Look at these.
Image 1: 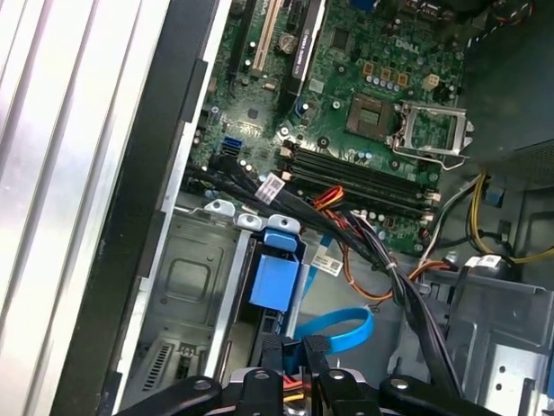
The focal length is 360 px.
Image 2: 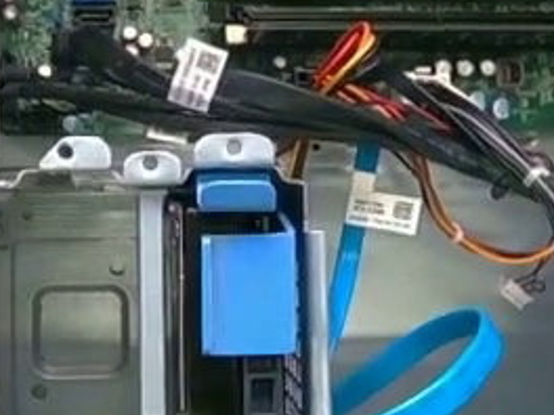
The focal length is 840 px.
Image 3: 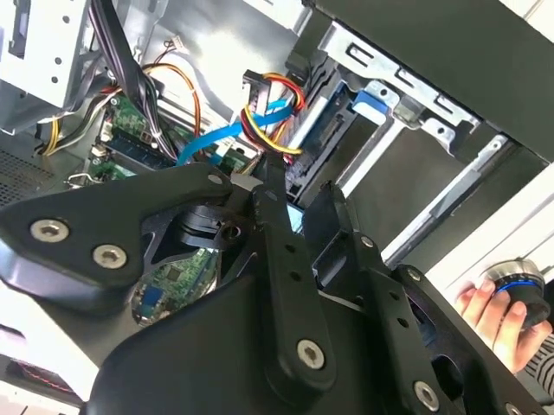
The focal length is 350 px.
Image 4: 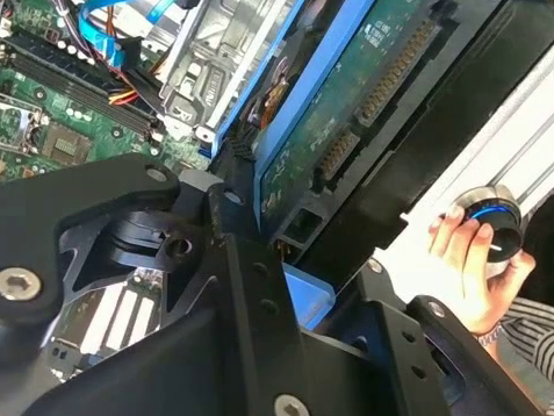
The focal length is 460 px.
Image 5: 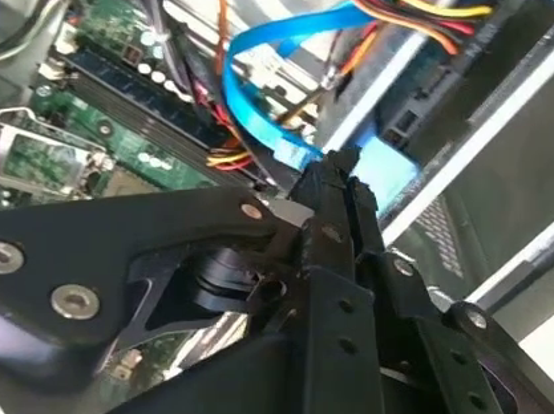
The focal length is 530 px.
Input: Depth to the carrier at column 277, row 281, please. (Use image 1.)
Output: 186 mm or so.
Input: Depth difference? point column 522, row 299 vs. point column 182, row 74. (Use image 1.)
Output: My estimate is 64 mm.
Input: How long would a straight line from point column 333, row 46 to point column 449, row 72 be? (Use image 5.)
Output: Best guess: 150 mm.
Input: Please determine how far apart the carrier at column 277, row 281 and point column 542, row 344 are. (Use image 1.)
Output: roughly 164 mm
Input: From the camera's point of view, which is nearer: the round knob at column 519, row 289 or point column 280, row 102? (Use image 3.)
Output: The nearer one is point column 280, row 102.
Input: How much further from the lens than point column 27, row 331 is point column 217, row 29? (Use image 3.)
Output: by 233 mm
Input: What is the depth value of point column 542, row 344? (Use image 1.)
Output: Around 210 mm.
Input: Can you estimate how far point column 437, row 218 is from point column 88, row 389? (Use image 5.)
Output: Estimated: 237 mm.
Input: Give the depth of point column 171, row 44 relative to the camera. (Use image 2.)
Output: Roughly 318 mm.
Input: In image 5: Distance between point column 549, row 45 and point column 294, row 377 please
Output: About 147 mm, straight-line.
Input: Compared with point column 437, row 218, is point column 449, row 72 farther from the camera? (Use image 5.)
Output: No
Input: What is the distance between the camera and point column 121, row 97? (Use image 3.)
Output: Roughly 319 mm from the viewpoint.
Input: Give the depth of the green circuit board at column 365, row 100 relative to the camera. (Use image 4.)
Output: It's roughly 100 mm from the lens.
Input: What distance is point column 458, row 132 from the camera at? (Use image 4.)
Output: Depth: 97 mm.
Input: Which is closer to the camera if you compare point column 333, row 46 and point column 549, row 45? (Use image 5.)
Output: Point column 549, row 45 is closer to the camera.
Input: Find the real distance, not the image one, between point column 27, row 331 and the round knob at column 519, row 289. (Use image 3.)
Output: About 462 mm apart.
